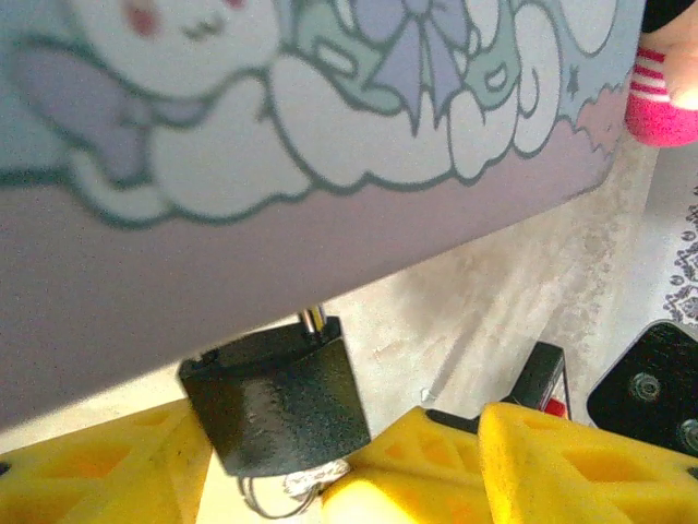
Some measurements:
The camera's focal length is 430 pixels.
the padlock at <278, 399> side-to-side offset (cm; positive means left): +1
